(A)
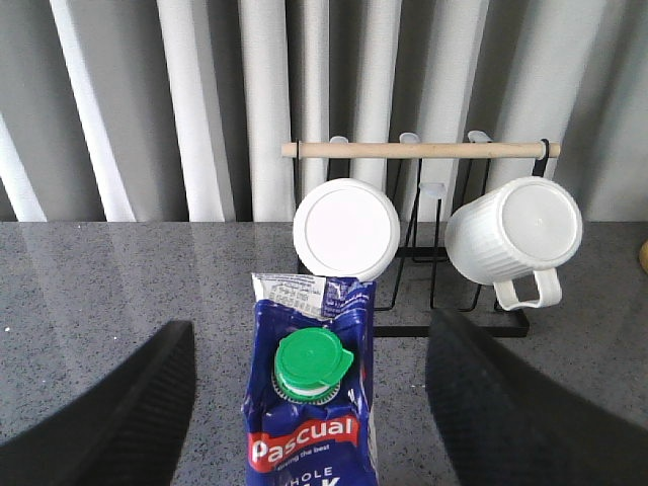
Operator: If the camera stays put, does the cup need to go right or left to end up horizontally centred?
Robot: left
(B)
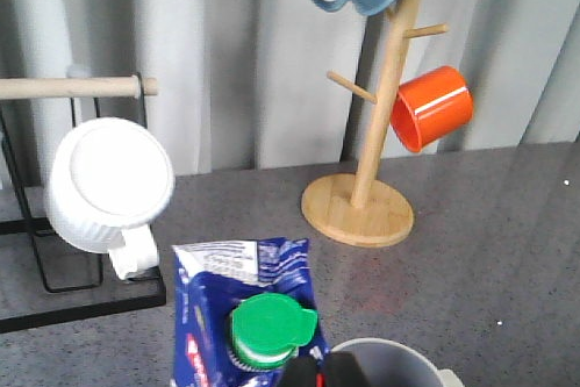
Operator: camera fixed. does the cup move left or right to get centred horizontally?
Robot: right
